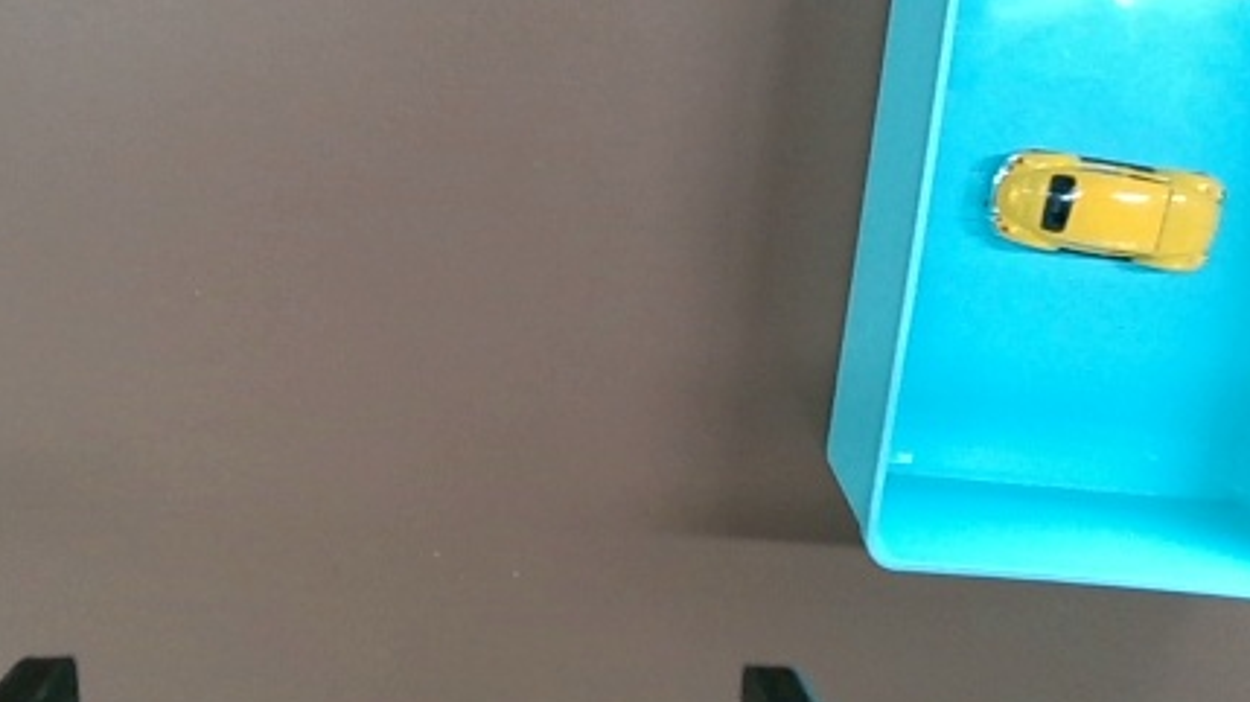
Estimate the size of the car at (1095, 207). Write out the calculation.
Actual size ~ 10.2 cm
Endpoints: (995, 191), (1217, 227)
Apparent size = sqrt((1217 - 995)**2 + (227 - 191)**2) = 225 px
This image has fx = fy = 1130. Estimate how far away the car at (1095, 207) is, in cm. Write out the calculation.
Depth = focal length * actual size / apparent size = 1130 * 10.2 / 225 = 51.2 cm
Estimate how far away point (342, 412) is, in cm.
57.4
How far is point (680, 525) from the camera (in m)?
0.581
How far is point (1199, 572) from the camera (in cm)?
47.9
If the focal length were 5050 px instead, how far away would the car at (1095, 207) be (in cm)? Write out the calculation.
Depth = focal length * actual size / apparent size = 5050 * 10.2 / 225 = 228.9 cm
